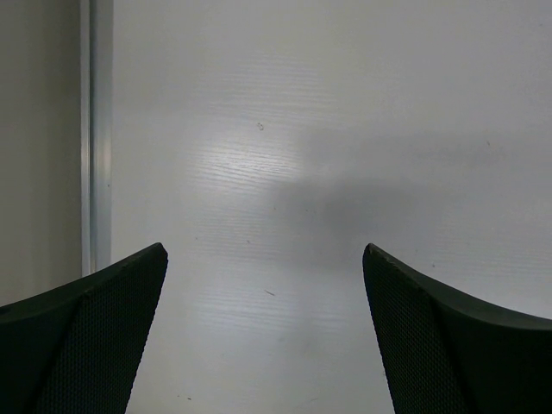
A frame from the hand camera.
Q: the depth at the surface at (269, 288)?
A: The camera is 35.1 centimetres from the surface at (269, 288).
Q: what is distance of the surface at (520, 329) to the camera
A: I'd estimate 5.4 centimetres.
Q: In this picture, how far from the camera is the surface at (366, 317)?
A: I'd say 34.5 centimetres.
Q: Need depth of the surface at (271, 43) from the camera.
A: That's 32.1 centimetres.
Q: Estimate the camera's range to the surface at (310, 280).
A: The depth is 34.6 centimetres.
Q: what depth is the surface at (345, 128) at
A: Roughly 32.4 centimetres from the viewpoint.
Q: Tell me how far it is between the surface at (345, 128) and the surface at (366, 317).
A: It comes to 19.1 centimetres.
Q: What distance separates the surface at (388, 83) from the camera?
A: The surface at (388, 83) sits about 31.5 centimetres away.
